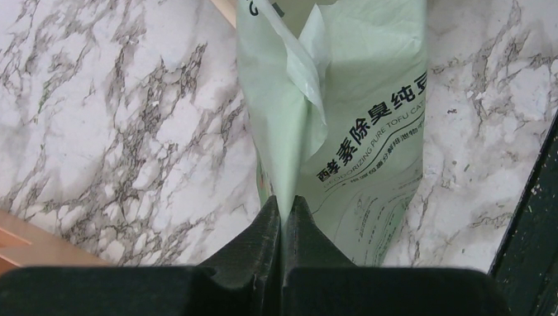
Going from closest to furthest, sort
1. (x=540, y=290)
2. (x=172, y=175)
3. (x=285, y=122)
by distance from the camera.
(x=285, y=122) < (x=540, y=290) < (x=172, y=175)

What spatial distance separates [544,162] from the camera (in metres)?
0.33

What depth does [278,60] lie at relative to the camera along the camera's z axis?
5.37 inches

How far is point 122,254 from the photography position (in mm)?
407

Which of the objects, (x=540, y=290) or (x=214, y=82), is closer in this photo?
(x=540, y=290)

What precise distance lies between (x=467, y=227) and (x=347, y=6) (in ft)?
0.92

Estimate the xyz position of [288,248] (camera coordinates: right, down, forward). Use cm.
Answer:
(0.3, 2.4, 9.3)

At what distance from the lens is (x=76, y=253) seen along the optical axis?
40.1 centimetres

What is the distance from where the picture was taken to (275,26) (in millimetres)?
133

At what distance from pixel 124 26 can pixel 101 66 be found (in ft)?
0.18

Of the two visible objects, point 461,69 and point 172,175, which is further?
point 172,175

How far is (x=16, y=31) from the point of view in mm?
482

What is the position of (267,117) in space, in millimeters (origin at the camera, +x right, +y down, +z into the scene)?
(-4, -15, 139)

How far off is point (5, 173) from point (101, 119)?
13.7 centimetres

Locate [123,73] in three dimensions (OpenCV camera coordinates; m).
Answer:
(-0.185, -0.101, 0.441)

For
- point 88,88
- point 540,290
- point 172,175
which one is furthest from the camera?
point 88,88

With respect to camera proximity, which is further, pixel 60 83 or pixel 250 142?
pixel 60 83

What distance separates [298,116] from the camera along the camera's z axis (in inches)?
5.16

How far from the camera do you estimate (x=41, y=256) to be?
36.2cm

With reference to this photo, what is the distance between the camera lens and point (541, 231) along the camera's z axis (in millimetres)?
325

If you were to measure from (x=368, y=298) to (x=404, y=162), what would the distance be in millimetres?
180

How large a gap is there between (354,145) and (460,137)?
0.782 ft

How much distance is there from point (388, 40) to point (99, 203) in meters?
0.39
